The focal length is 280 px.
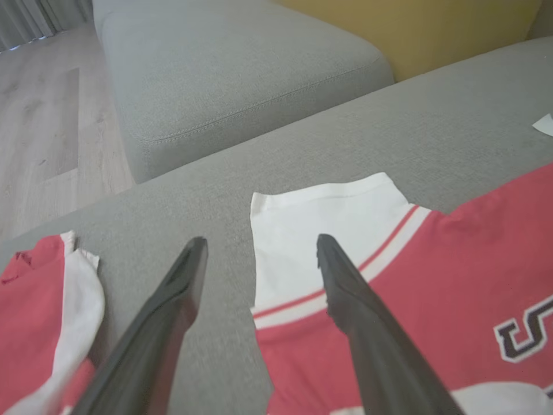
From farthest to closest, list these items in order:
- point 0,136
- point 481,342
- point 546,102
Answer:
1. point 0,136
2. point 546,102
3. point 481,342

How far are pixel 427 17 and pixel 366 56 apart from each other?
4.79 inches

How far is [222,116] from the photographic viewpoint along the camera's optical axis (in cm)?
48.9

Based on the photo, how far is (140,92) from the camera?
55.0cm

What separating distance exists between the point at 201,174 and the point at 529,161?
0.336 m

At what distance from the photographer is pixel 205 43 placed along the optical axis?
0.634 meters

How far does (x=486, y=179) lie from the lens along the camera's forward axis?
0.260 metres

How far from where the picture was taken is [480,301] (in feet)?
0.622

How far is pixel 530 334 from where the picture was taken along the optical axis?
0.176 m

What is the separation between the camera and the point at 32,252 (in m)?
0.254

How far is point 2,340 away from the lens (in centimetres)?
17.4

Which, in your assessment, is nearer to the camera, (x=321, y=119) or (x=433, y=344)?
(x=433, y=344)

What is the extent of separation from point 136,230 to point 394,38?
635mm

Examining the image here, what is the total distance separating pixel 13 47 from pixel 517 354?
12.680ft

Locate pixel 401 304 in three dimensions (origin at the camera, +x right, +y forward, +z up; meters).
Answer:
(0.085, 0.192, -0.066)

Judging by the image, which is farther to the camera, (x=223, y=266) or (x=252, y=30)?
(x=252, y=30)

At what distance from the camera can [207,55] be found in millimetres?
590

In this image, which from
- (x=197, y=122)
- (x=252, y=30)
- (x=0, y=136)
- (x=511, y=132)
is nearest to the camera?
(x=511, y=132)

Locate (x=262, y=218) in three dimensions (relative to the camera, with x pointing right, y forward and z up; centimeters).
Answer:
(-1.3, 25.7, -1.0)

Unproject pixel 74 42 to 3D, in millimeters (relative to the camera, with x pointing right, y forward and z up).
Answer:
(-1657, 2209, 1358)

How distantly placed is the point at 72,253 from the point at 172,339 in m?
0.235

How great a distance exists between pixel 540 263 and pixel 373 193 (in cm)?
12.8

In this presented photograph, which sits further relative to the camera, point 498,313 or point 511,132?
point 511,132
